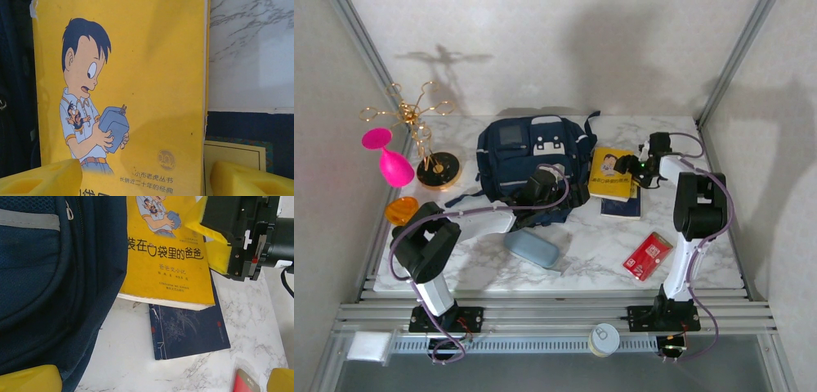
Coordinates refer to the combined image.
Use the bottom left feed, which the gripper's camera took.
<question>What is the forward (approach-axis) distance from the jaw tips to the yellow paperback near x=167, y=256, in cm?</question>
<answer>around 18.0 centimeters</answer>
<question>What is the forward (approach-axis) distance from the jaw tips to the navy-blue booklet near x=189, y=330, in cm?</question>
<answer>around 15.4 centimeters</answer>
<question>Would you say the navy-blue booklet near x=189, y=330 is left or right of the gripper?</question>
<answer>right</answer>
